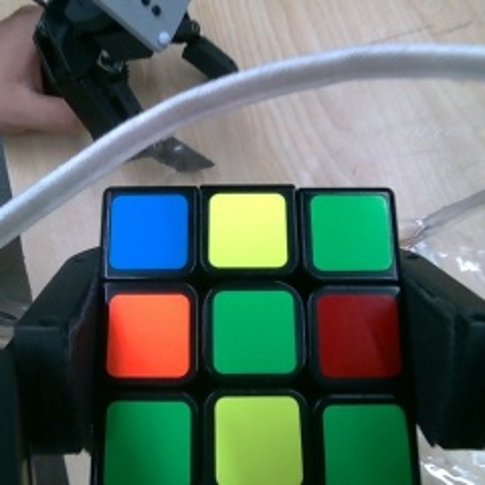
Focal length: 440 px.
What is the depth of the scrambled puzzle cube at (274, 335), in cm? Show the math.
Physical size: about 5.4 cm
Edges: (100, 335), (403, 335)
Size in pixels = 403 - 100 = 303 px
Depth = focal length * physical size / size in pixels = 440 * 5.4 / 303 = 7.8 cm
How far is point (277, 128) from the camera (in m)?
0.329
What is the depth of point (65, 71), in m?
0.246
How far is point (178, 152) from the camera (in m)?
0.294
